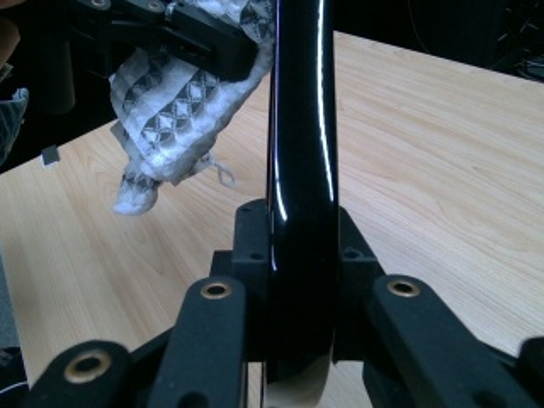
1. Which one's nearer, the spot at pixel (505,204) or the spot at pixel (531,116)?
The spot at pixel (505,204)
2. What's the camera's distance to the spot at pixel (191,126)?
Around 0.172 meters
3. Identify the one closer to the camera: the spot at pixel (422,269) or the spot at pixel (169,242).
The spot at pixel (422,269)
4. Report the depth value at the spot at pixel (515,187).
Around 0.335 meters
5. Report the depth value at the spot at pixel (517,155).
Around 0.364 meters
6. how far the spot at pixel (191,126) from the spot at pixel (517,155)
Around 0.335 meters
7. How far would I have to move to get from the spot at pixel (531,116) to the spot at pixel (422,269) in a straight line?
Around 0.244 meters
